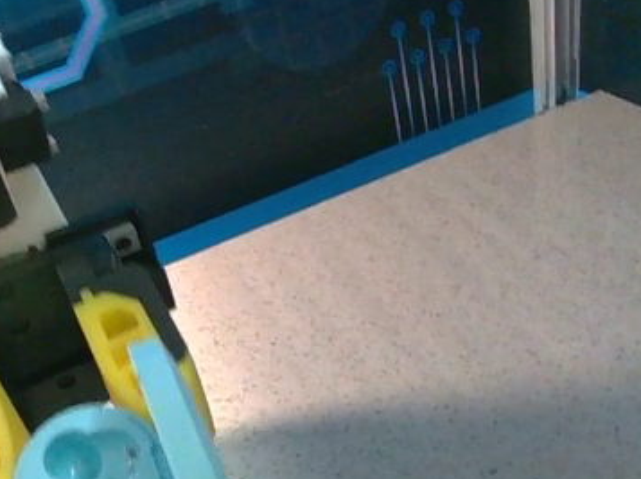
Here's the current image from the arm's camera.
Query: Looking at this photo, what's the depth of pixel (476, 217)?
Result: 71 centimeters
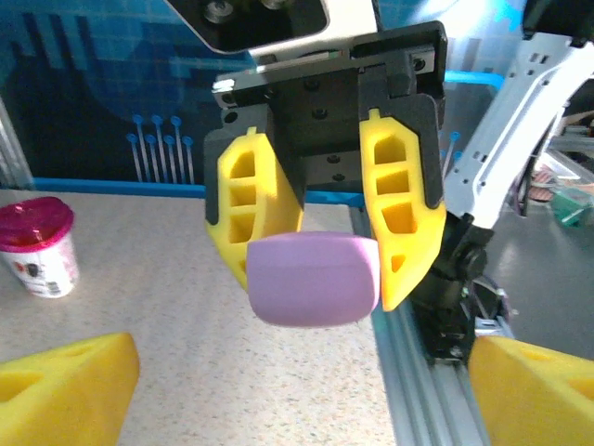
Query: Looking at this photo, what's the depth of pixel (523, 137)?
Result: 36 centimeters
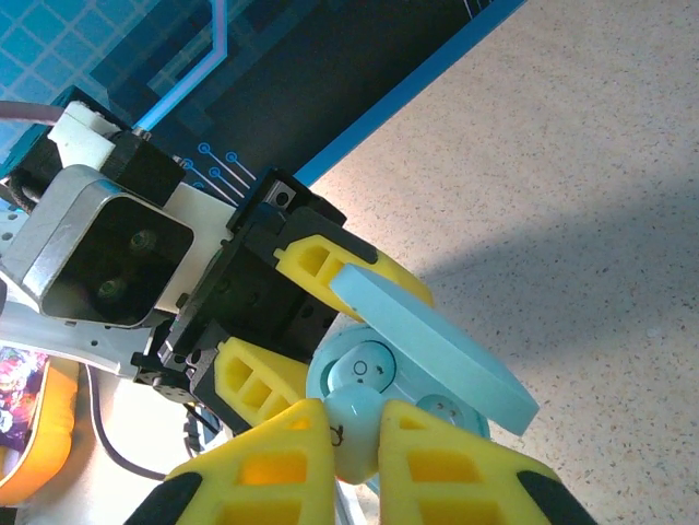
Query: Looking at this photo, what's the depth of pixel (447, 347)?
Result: 10 centimeters
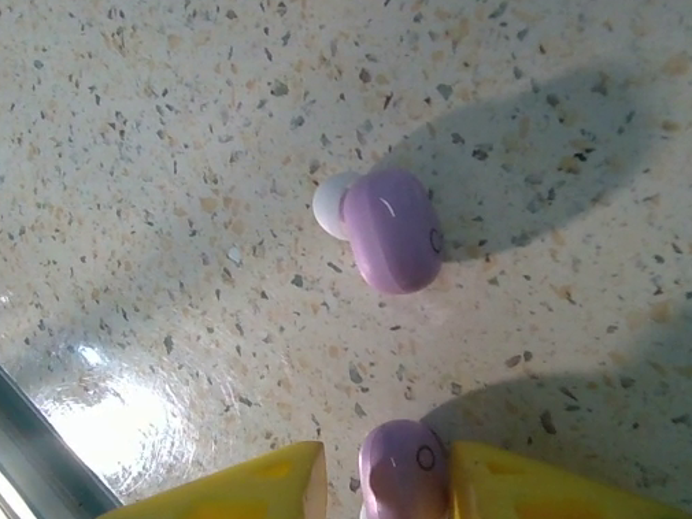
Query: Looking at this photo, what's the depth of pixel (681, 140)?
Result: 7 centimeters
